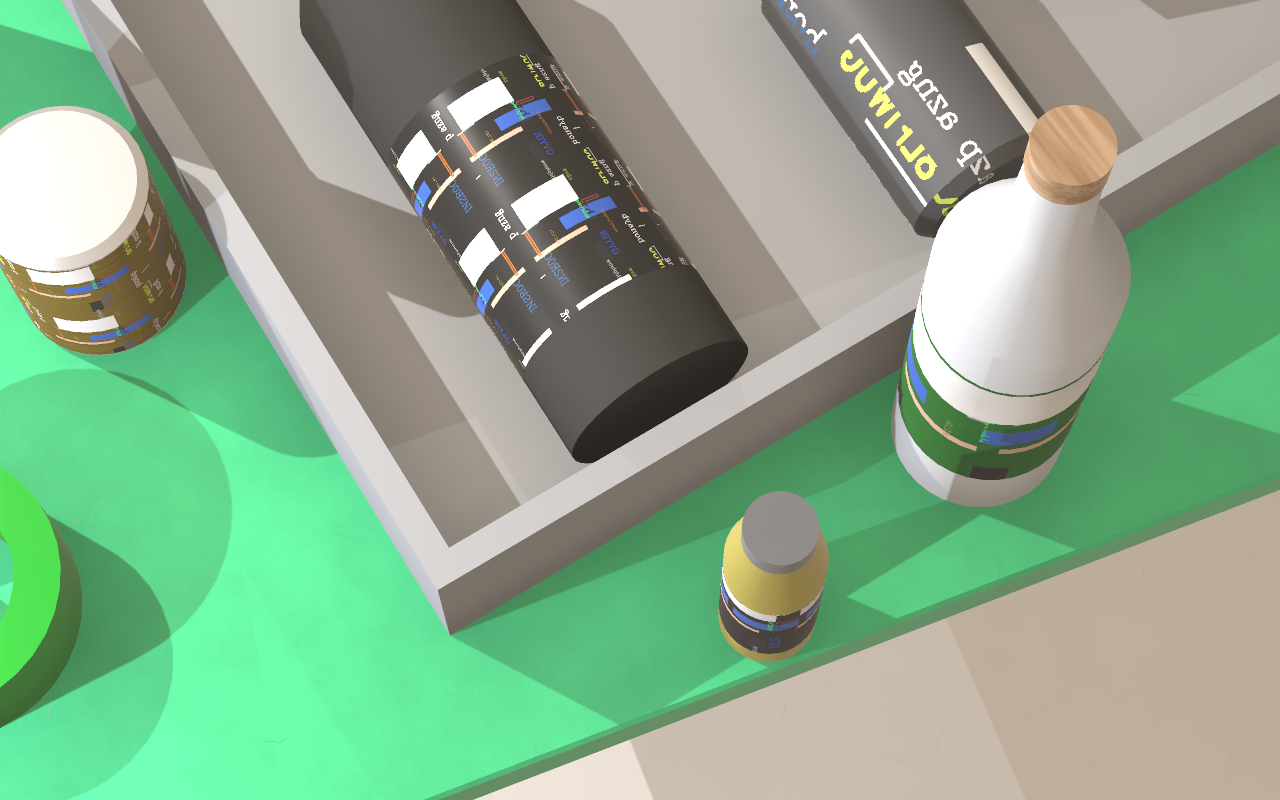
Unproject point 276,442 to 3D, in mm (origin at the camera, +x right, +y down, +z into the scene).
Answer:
(-160, 19, 1253)

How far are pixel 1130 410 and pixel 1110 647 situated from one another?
0.866 meters

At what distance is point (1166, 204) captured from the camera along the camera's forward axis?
4.192 ft

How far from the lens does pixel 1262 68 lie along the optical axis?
4.288 feet

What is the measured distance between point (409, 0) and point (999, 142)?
259 millimetres

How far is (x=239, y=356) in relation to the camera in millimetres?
1266

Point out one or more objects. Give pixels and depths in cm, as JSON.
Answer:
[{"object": "bottle", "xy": [772, 578], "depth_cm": 111.7}]

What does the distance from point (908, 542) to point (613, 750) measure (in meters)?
0.866

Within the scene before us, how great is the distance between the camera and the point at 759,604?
113.4 centimetres

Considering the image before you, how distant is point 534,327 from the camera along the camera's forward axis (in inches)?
46.79

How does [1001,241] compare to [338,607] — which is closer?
[1001,241]

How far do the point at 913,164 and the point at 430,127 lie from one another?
208 mm

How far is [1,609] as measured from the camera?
1.229m

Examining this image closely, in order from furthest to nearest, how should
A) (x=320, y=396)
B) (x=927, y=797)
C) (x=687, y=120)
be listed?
(x=927, y=797) → (x=687, y=120) → (x=320, y=396)

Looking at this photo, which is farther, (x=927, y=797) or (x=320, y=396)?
(x=927, y=797)

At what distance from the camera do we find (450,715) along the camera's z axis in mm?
1213

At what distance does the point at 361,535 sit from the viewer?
4.065 feet

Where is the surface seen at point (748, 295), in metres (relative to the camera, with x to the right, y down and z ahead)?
(0.048, -0.047, 1.271)
